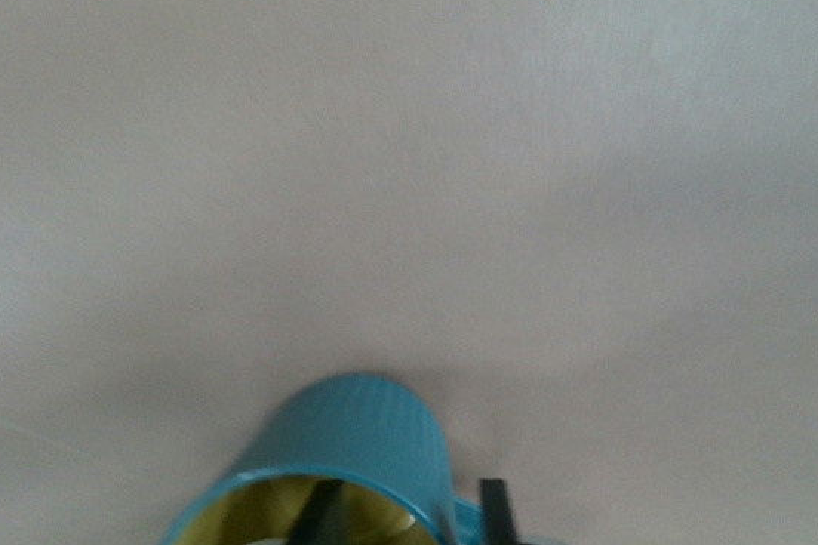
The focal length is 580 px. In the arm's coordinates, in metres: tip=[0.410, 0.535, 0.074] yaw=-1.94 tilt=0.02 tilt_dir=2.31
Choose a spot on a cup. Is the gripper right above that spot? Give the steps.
Cup: pixel (357, 422)
Where the gripper would land: (421, 423)
Offset right in the image: about -0.017 m
Offset up in the image: about 0.020 m
Image right, in the arm's axes = (cos(yaw), sin(yaw)) = (cos(-1.94), sin(-1.94)) = (-0.361, -0.933)
Image up, in the arm's axes = (-sin(yaw), cos(yaw)) = (0.933, -0.361)
Move = offset right * image right + offset up * image up = -0.017 * (-0.361, -0.933) + 0.020 * (0.933, -0.361) = (0.025, 0.009) m
Target = tip + move = (0.410, 0.535) + (0.025, 0.009) = (0.435, 0.544) m
Distance to move = sqrt(0.025^2 + 0.009^2) = 0.027 m
Lined up (within 0.02 m)? 0.027 >= 0.02, so no
